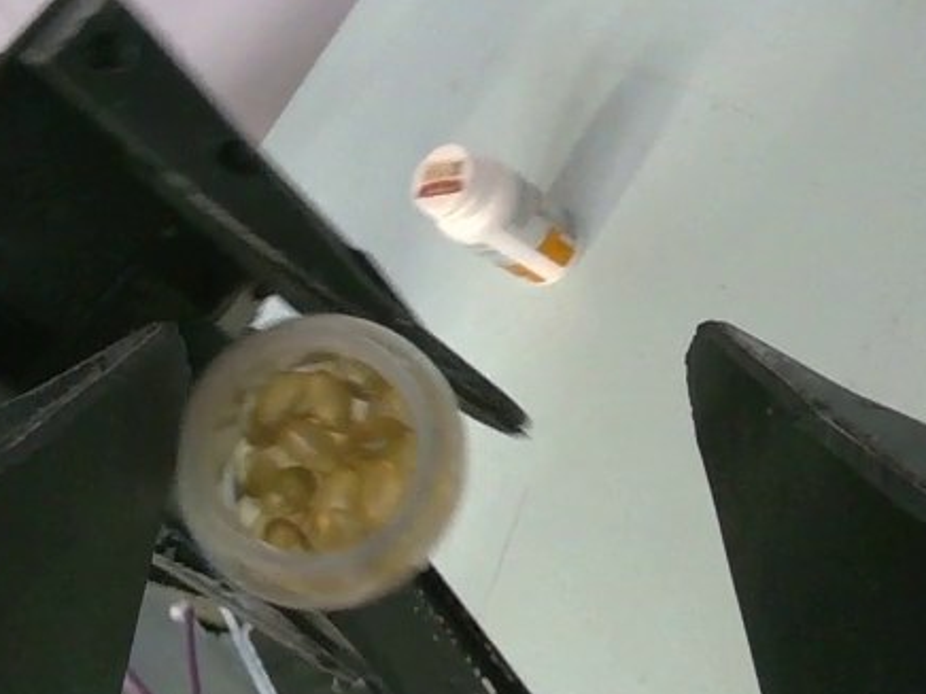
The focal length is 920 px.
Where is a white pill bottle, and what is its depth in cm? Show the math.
Pixel: (487, 206)
Edges: (474, 252), (518, 174)
Size in the image = √((518 - 474)² + (252 - 174)²) = 90 px
Physical size ≈ 4.8 cm
Distance = focal length × physical size / size in the image = 920 × 4.8 / 90 = 49.1 cm
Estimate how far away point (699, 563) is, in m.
0.430
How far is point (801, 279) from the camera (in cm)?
44.9
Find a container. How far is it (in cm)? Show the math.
Pixel: (330, 578)
Edges: (320, 317), (320, 608)
Size in the image = 608 - 317 = 291 px
Physical size ≈ 5.3 cm
Distance = focal length × physical size / size in the image = 920 × 5.3 / 291 = 16.8 cm
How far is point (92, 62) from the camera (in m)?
0.182
